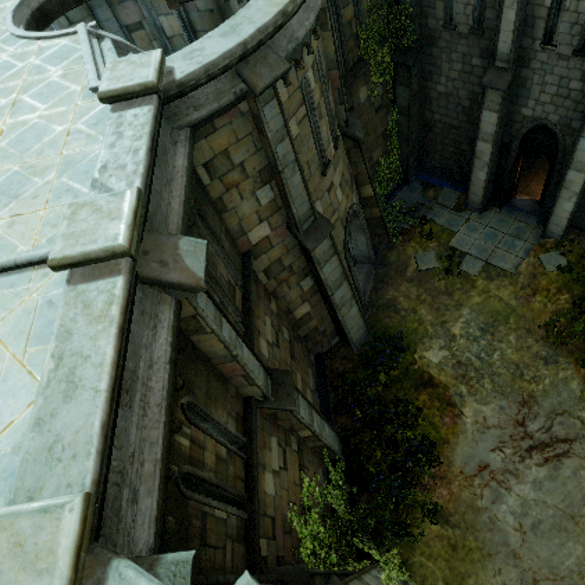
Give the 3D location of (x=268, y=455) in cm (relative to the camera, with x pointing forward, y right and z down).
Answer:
(929, -43, 336)

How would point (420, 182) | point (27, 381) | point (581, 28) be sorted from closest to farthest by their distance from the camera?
point (27, 381), point (581, 28), point (420, 182)

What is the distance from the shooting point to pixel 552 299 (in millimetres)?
14100

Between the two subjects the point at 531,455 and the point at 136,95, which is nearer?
the point at 136,95

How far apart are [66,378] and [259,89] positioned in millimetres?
5646

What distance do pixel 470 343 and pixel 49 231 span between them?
12.5 m

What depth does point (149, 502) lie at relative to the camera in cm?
458

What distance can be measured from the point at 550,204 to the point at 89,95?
15.0m

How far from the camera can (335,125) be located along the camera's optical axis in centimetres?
1227

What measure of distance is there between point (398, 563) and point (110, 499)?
9443mm

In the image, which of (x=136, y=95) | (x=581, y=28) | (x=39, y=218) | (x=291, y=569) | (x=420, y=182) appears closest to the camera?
(x=39, y=218)

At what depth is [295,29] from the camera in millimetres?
8488

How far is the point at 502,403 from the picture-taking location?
1298cm

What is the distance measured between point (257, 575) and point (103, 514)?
3267 mm

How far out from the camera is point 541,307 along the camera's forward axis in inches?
557

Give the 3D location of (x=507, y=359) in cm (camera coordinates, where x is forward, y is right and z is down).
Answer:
(1366, 704, 217)

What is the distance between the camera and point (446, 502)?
11982mm

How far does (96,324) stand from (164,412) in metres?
1.20

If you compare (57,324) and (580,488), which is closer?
(57,324)

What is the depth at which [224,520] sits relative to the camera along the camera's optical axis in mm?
6850

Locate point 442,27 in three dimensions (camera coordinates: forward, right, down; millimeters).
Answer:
(13815, 4867, -8508)

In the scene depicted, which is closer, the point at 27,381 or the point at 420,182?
the point at 27,381

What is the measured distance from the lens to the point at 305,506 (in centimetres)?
1028
